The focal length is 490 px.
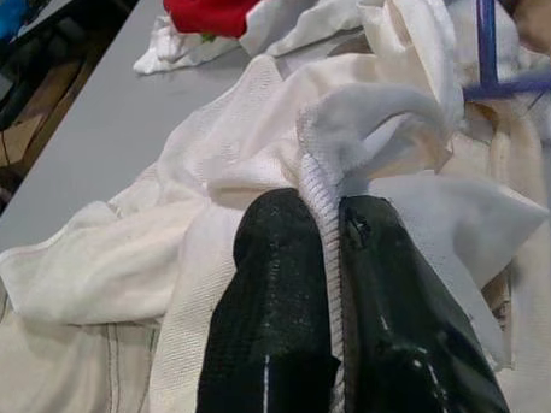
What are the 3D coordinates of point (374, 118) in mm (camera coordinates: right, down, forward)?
(23, -20, 111)

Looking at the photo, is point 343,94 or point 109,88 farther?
point 109,88

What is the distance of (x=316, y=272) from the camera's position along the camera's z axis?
0.071m

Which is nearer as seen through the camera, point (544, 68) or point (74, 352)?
point (544, 68)

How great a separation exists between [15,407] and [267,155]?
31.5 cm

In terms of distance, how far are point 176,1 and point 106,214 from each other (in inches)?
9.74

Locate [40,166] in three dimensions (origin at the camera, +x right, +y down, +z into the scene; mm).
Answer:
(-305, -52, 635)

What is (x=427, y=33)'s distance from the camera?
20.5cm

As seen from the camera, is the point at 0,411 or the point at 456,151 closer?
the point at 456,151

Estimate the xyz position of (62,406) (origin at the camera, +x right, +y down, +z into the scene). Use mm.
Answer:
(-129, 121, 304)

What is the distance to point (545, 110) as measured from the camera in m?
0.230

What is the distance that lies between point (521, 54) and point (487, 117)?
1.56 inches

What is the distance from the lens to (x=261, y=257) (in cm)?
7.2

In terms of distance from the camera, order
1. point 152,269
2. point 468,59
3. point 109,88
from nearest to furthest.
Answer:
1. point 468,59
2. point 152,269
3. point 109,88

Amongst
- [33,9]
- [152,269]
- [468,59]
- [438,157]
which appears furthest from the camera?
[33,9]

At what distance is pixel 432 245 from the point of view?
0.369ft

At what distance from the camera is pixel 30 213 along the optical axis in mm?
564

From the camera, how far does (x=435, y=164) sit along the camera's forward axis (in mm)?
150

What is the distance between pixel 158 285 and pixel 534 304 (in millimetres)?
186

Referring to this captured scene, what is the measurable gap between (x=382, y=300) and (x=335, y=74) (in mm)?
239

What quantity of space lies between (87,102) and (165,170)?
34.3 cm

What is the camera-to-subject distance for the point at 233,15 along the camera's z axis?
0.422 meters

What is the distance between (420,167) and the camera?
140 mm
